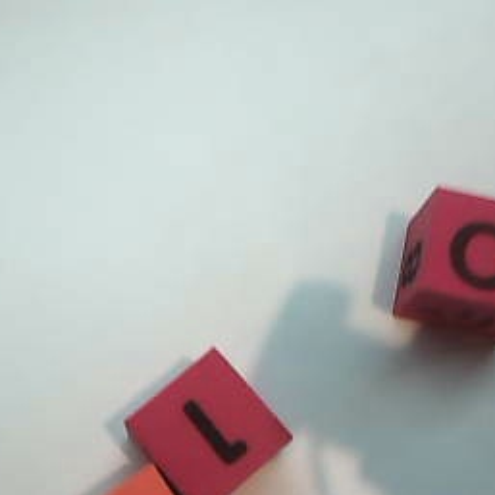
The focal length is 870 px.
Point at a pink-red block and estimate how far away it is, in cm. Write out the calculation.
Position in the image: (472, 276)
Edges: (460, 329), (488, 199)
Apparent span = sqrt((488 - 460)^2 + (329 - 199)^2) = 133 px
Real span ≈ 6.2 cm
Depth = focal length * real span / apparent span = 870 * 6.2 / 133 = 40.6 cm
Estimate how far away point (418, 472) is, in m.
0.402
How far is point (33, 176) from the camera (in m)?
0.466
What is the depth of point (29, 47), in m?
0.495
